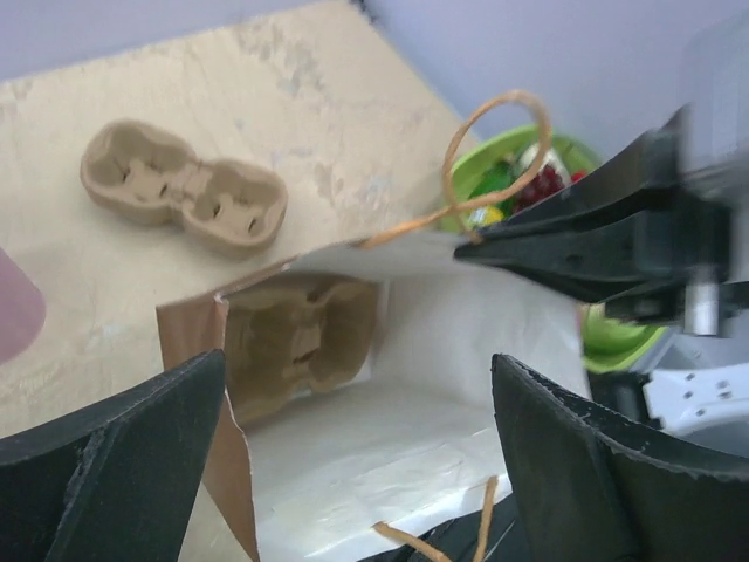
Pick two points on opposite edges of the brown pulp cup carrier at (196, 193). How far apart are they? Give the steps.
Real size ≈ 21.8 cm
Endpoints: (86, 151), (280, 226)
Apparent size = √((280 − 86)² + (226 − 151)²) = 208 px
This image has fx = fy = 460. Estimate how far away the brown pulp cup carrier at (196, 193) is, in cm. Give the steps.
Depth = focal length × real size / apparent size = 460 × 21.8 / 208 = 48.2 cm
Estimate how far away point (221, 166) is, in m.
0.530
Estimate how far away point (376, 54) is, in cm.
79.4
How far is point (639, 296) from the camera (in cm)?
19.8
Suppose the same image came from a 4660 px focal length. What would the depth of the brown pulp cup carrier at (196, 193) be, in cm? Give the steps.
Depth = focal length × real size / apparent size = 4660 × 21.8 / 208 = 488.4 cm
